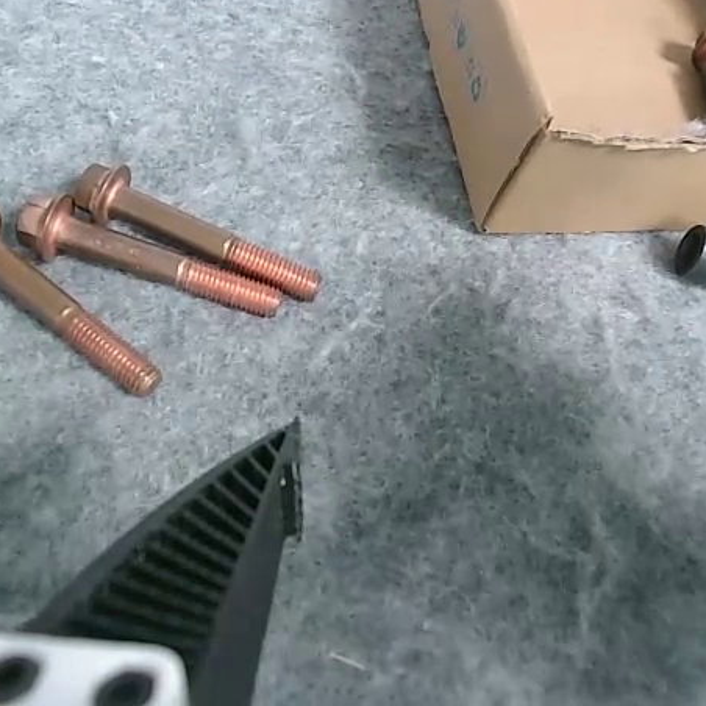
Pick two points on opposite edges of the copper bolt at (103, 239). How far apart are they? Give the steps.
Actual size ≈ 6.0 cm
Endpoints: (19, 218), (234, 273)
Size in pixels = sqrt((234 - 19)^2 + (273 - 218)^2) = 222 px
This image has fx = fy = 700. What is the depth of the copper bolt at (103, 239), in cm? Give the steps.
Depth = focal length * actual size / size in pixels = 700 * 6.0 / 222 = 18.9 cm
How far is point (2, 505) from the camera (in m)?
0.173
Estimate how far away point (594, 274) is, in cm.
23.4
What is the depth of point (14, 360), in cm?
19.0
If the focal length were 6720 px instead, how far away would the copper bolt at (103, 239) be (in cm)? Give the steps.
Depth = focal length * actual size / size in pixels = 6720 * 6.0 / 222 = 181.6 cm
